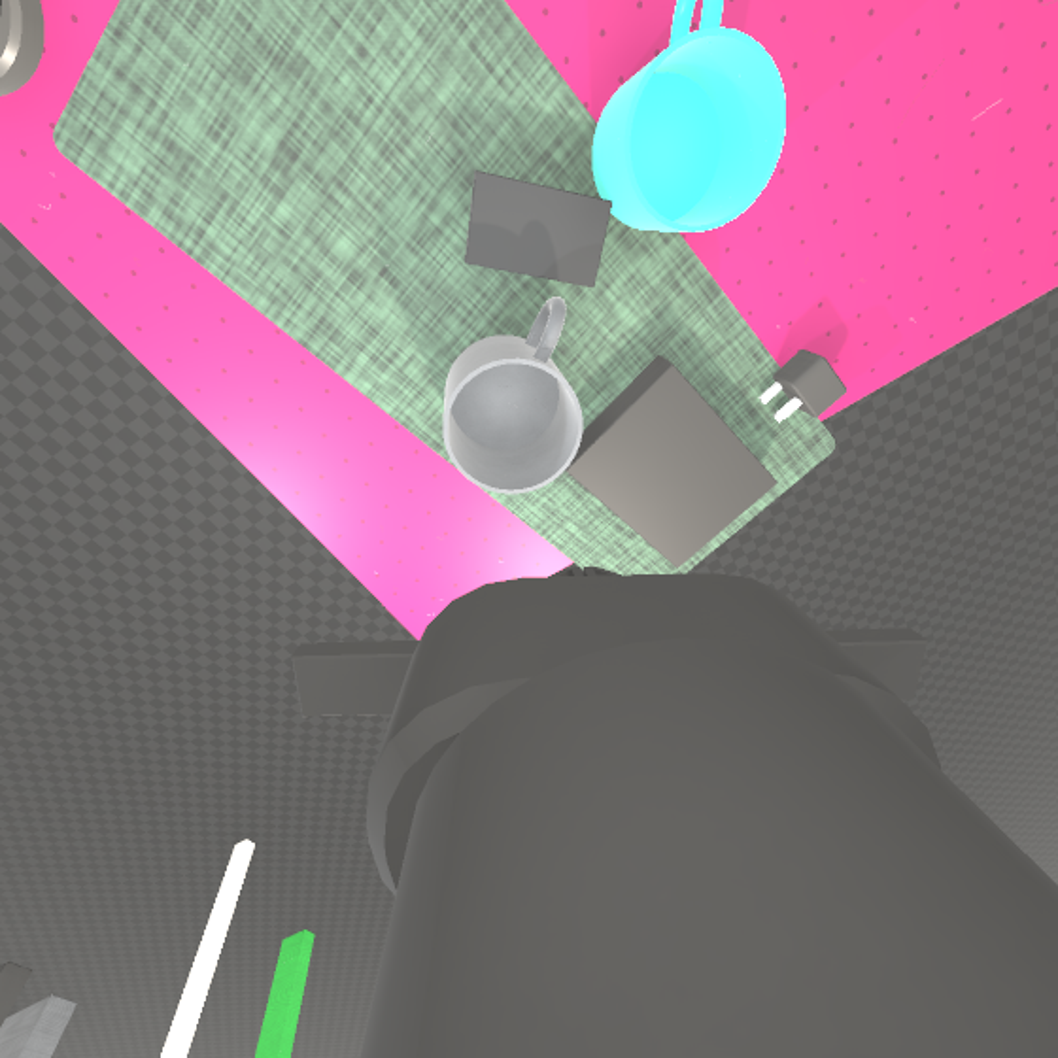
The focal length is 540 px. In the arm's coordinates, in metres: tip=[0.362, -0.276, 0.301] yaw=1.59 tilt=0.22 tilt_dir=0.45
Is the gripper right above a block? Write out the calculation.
Block: at (535, 229)
Spot straight below the gripper: (505, 364)
Gap right in the image ≈ 0.020 m
Gap up in the image ≈ 0.087 m
Image right, in the arm's axes = (cos(yaw), sin(yaw)) = (cos(1.59), sin(1.59)) = (-0.019, 1.000)
Image up, in the arm's axes = (-sin(yaw), cos(yaw)) = (-1.000, -0.019)
Move = gap right × image right + gap up × image up = 0.020 × (-0.019, 1.000) + 0.087 × (-1.000, -0.019) = (-0.087, 0.018) m
Target = tip + move = (0.362, -0.276) + (-0.087, 0.018) = (0.275, -0.258) m
Distance to move = √((-0.087)² + 0.018²) = 0.089 m
Lined up (within 0.02 m)? 0.089 ≥ 0.02, so no
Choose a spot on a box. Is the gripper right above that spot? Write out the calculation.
Box: at (667, 463)
Spot straight below the gripper: (505, 364)
Gap right in the image ≈ 0.123 m
Gap up in the image ≈ -0.073 m
Image right, in the arm's axes = (cos(yaw), sin(yaw)) = (cos(1.59), sin(1.59)) = (-0.019, 1.000)
Image up, in the arm's axes = (-sin(yaw), cos(yaw)) = (-1.000, -0.019)
Move = gap right × image right + gap up × image up = 0.123 × (-0.019, 1.000) + (-0.073) × (-1.000, -0.019) = (0.071, 0.124) m
Target = tip + move = (0.362, -0.276) + (0.071, 0.124) = (0.433, -0.152) m
Distance to move = √(0.071² + 0.124²) = 0.143 m
Lined up (within 0.02 m)? 0.143 ≥ 0.02, so no
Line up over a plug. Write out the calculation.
Plug: at (805, 386)
Spot straight below the gripper: (505, 364)
Gap right in the image ≈ 0.221 m
Gap up in the image ≈ -0.017 m
Image right, in the arm's axes = (cos(yaw), sin(yaw)) = (cos(1.59), sin(1.59)) = (-0.019, 1.000)
Image up, in the arm's axes = (-sin(yaw), cos(yaw)) = (-1.000, -0.019)
Move = gap right × image right + gap up × image up = 0.221 × (-0.019, 1.000) + (-0.017) × (-1.000, -0.019) = (0.013, 0.221) m
Target = tip + move = (0.362, -0.276) + (0.013, 0.221) = (0.375, -0.055) m
Distance to move = √(0.013² + 0.221²) = 0.221 m
Lined up to begin with (within 0.02 m)? 0.221 ≥ 0.02, so no
